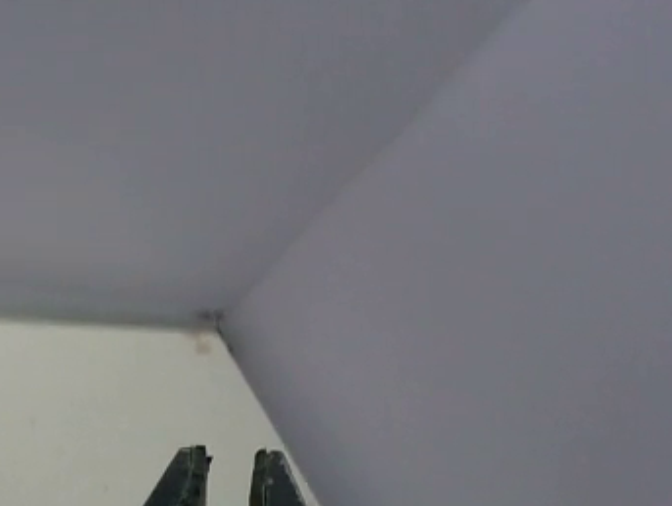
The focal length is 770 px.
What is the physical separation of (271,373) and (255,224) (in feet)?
0.680

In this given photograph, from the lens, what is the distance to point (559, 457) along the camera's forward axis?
78.0cm

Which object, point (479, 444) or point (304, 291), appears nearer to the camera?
point (479, 444)

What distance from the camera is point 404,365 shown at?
34.76 inches

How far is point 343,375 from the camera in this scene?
3.029 ft

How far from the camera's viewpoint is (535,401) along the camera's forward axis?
0.800m

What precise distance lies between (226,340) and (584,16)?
0.572m

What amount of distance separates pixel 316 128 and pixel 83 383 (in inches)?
13.83

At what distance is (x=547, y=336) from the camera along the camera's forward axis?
0.805 metres

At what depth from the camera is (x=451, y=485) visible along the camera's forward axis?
2.734 feet

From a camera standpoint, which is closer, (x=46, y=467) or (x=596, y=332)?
(x=46, y=467)

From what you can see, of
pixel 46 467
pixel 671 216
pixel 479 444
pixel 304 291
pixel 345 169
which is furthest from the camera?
pixel 304 291

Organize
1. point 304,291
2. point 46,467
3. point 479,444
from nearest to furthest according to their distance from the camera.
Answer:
point 46,467
point 479,444
point 304,291

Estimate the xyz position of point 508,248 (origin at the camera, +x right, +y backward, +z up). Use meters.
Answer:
(0.184, -0.840, 0.003)

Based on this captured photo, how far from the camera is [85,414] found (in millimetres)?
678

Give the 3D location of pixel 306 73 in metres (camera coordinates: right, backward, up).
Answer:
(-0.029, -0.738, 0.166)

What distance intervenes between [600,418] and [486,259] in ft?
0.674

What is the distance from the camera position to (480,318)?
84.5 centimetres

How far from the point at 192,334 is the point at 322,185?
235 millimetres

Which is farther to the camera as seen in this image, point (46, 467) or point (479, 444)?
point (479, 444)

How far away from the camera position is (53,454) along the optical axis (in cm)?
61.8

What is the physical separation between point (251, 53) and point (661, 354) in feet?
1.558

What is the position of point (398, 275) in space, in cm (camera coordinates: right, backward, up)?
(7.2, -90.4, -2.8)
